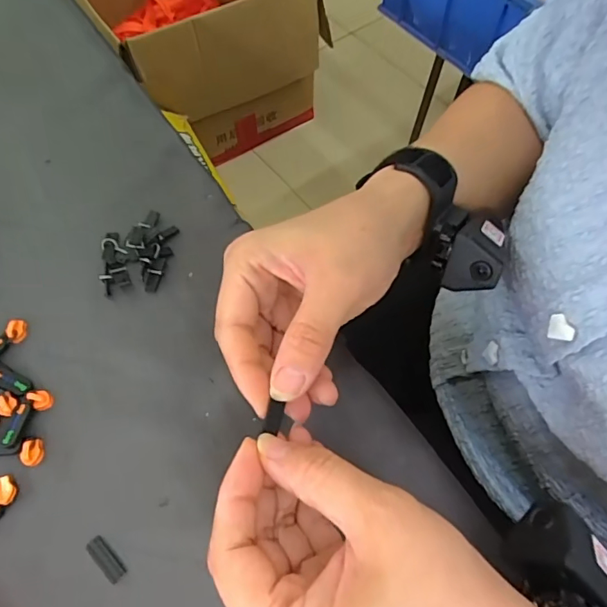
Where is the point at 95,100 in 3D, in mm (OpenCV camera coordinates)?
(-176, -172, 392)

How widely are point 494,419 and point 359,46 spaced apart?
1543mm

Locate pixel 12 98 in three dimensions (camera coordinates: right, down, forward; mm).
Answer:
(-252, -178, 402)

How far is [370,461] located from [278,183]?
1.141 m

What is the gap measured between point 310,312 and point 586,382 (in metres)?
0.152

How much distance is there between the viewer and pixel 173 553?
0.241 meters

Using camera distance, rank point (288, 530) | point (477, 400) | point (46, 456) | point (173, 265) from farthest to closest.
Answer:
point (477, 400) → point (173, 265) → point (46, 456) → point (288, 530)

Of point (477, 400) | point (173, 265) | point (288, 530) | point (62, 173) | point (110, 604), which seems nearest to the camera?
point (288, 530)

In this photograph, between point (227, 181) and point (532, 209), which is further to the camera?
point (227, 181)

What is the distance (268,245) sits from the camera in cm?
22.8

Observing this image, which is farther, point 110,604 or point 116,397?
point 116,397

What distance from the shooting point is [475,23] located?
0.804m

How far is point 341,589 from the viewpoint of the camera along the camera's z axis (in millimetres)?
154

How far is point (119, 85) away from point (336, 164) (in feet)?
3.350

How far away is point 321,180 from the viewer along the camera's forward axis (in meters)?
1.353

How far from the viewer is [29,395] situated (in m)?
0.268

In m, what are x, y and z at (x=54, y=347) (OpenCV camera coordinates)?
(-0.159, 0.028, 0.295)

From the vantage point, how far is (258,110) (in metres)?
1.262

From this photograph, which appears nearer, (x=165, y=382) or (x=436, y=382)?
(x=165, y=382)

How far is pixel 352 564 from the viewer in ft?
0.528

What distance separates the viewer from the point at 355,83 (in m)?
1.456

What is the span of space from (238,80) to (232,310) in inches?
41.84

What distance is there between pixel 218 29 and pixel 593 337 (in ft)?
3.304
